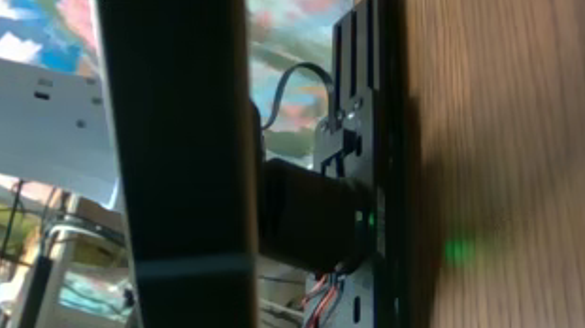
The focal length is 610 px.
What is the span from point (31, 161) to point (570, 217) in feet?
0.859

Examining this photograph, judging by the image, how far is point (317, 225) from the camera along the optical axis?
384 millimetres

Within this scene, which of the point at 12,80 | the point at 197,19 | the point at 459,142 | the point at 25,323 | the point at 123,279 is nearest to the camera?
the point at 197,19

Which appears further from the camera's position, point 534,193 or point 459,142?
point 459,142

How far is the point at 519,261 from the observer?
1.086 ft

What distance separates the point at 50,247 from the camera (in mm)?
1500

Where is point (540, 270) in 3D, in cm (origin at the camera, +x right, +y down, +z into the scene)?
(11.3, 4.9, 31.9)

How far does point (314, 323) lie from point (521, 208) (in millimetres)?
143

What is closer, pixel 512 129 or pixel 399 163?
pixel 512 129

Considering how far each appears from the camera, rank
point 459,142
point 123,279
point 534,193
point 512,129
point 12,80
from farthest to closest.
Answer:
point 123,279, point 459,142, point 512,129, point 534,193, point 12,80

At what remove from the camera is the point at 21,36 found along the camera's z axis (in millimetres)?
1157

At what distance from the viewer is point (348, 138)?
44.2 cm

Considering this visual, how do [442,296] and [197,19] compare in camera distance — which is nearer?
[197,19]

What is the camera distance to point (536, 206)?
0.332 m

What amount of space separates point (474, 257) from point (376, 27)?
200mm

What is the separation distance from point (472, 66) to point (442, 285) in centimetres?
13.6

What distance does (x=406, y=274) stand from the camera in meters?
0.388

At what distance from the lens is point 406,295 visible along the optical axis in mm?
383

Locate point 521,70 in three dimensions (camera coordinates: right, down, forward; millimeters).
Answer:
(125, -53, 369)

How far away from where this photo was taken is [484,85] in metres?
0.393

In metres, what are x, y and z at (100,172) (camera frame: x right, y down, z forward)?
(-0.101, 0.005, 0.314)

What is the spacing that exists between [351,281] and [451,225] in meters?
0.067

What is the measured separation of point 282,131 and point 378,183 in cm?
95.0
